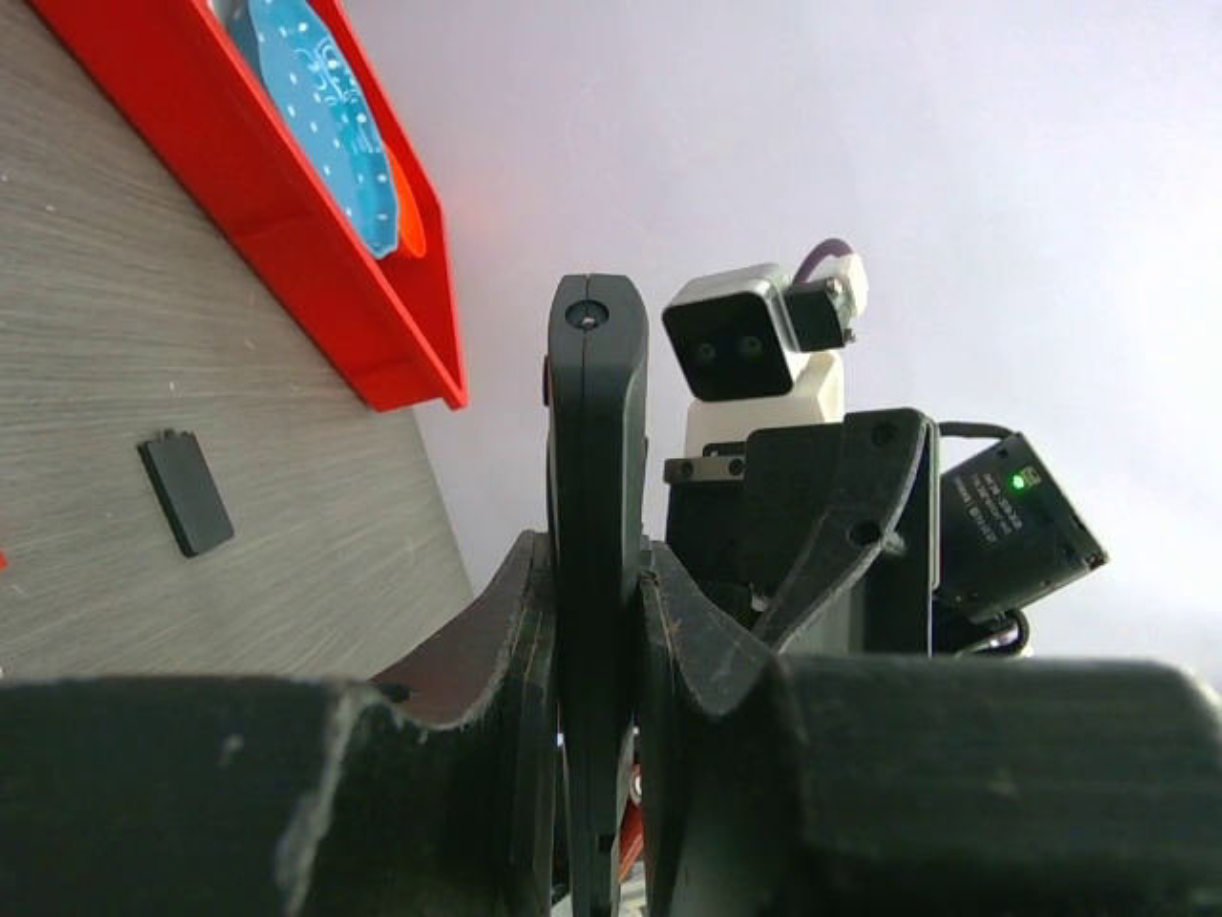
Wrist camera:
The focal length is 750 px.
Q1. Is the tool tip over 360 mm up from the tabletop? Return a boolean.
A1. False.

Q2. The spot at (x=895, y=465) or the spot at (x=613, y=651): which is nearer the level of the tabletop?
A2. The spot at (x=613, y=651) is lower.

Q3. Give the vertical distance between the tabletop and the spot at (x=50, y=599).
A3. It's 0 mm up.

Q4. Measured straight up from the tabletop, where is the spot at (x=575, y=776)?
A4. It's 193 mm up.

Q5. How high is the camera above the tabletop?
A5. The camera is at 224 mm.

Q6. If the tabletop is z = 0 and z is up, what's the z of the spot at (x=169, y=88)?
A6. It's 36 mm up.

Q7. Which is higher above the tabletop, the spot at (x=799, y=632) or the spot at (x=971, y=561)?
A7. It's the spot at (x=971, y=561).

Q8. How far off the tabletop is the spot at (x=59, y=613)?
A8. It's 0 mm up.

